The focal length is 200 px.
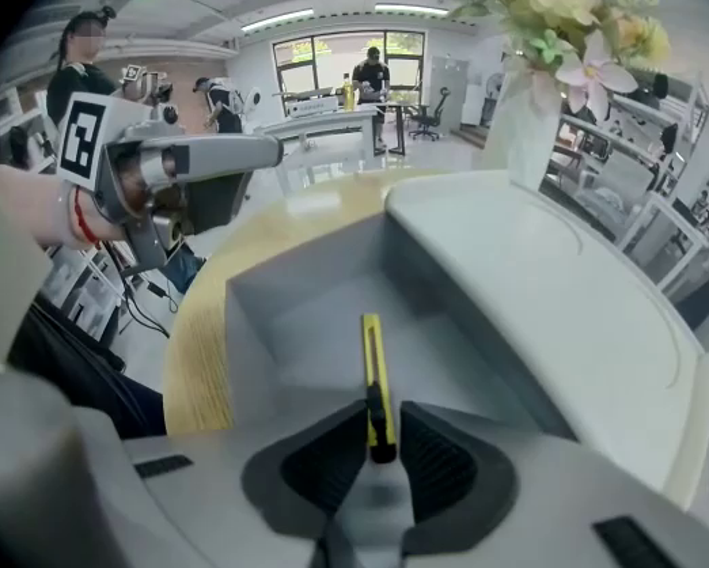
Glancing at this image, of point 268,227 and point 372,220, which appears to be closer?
point 372,220

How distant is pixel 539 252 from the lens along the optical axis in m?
0.096

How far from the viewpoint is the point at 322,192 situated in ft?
1.194

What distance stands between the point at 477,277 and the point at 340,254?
0.364 ft

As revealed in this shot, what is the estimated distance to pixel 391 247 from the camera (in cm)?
17.6

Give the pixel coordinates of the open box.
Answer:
[257, 311]

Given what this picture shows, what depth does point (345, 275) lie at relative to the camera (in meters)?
0.186

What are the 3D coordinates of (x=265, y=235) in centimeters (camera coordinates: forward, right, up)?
(29.5, -13.2, 7.1)

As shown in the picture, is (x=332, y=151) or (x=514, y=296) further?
(x=332, y=151)

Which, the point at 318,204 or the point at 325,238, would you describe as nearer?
the point at 325,238

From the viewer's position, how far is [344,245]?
0.168 metres

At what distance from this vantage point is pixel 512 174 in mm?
155

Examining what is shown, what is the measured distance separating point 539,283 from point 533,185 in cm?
15.5

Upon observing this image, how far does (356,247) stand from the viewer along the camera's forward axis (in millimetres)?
173

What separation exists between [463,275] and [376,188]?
30.3cm

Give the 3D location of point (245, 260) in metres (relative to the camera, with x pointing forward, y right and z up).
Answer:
(0.265, -0.147, 0.033)

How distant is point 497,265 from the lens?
0.095 meters

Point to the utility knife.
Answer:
(375, 373)

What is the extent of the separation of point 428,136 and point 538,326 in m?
5.225
